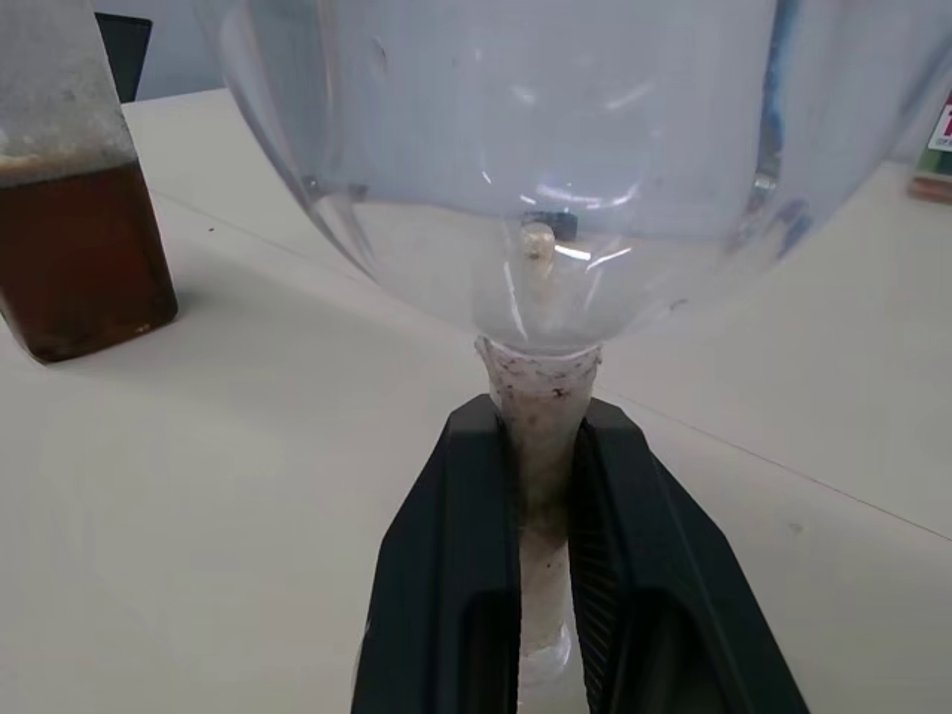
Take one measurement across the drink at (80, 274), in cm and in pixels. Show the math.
Actual size ≈ 5.8 cm
Edges: (55, 178), (99, 348)
Size in the image = √((99 − 55)² + (348 − 178)²) = 176 px
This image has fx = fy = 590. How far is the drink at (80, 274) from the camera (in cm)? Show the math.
Distance from the camera = focal length × actual size ÷ size in the image = 590 × 5.8 ÷ 176 = 19.4 cm
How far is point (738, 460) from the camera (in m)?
0.167
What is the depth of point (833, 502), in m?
0.155
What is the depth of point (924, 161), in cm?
38.4
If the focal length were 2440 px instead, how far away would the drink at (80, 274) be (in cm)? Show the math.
Distance from the camera = focal length × actual size ÷ size in the image = 2440 × 5.8 ÷ 176 = 80.4 cm
